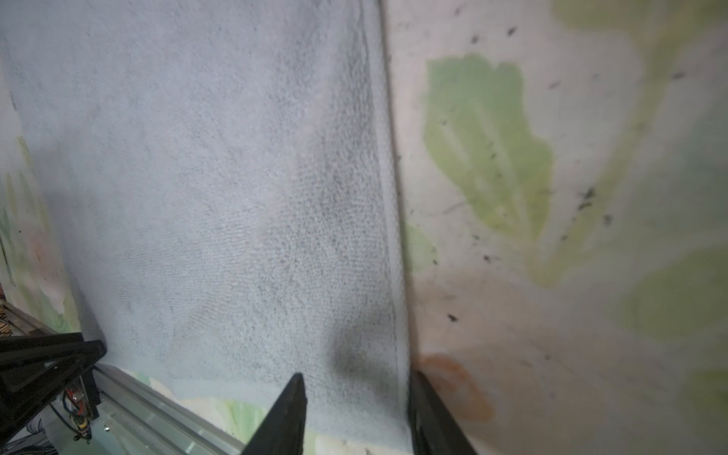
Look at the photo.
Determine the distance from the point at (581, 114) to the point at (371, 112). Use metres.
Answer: Around 0.055m.
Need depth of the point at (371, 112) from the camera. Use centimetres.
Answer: Around 8.2cm.
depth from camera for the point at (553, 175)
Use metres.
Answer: Around 0.066m.
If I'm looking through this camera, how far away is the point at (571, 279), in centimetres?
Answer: Around 6.8cm.
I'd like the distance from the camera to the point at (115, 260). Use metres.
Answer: Around 0.189m.
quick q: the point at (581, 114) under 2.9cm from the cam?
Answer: No.
